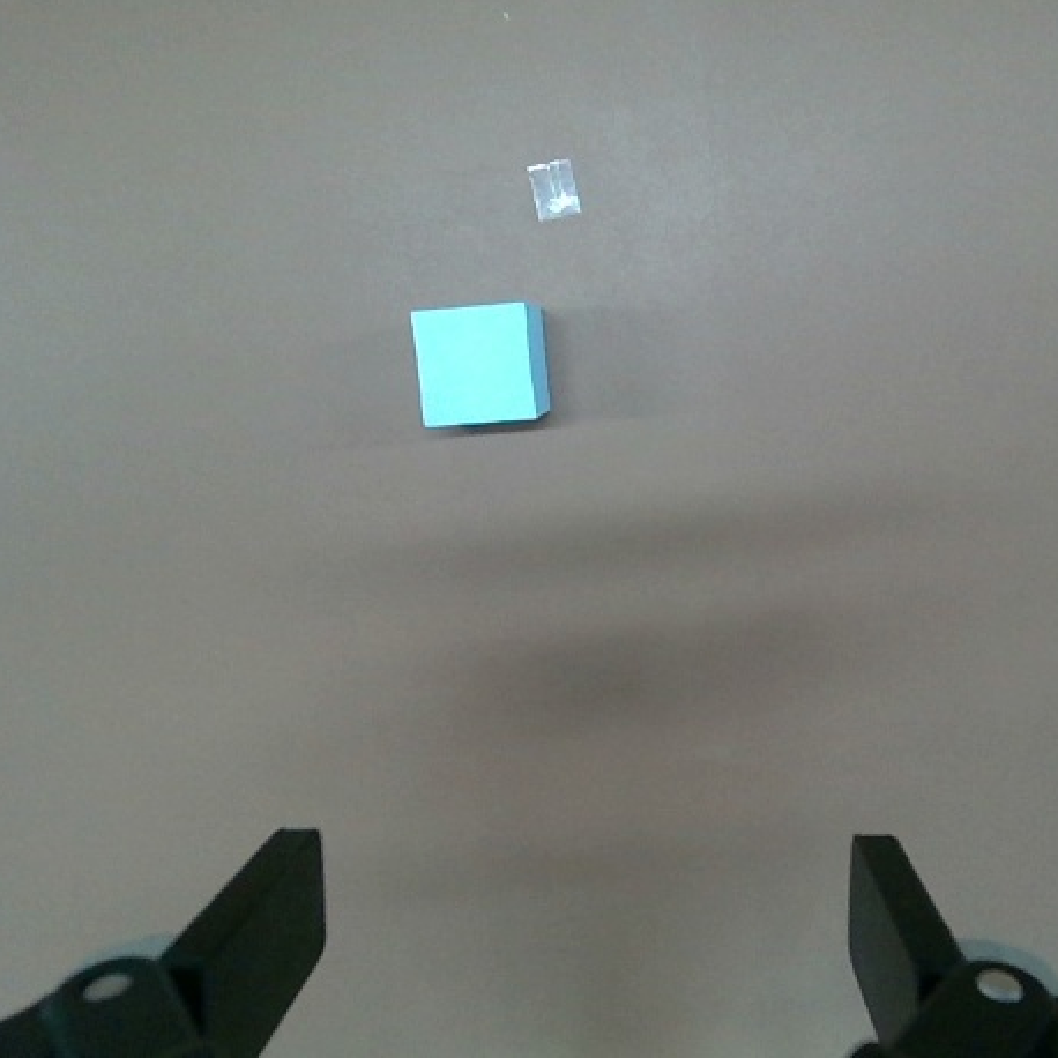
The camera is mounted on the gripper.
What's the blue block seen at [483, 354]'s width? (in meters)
0.06 m

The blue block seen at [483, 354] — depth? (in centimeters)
46 cm

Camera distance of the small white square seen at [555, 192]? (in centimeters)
49 cm

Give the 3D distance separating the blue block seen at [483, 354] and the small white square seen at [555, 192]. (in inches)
4 in

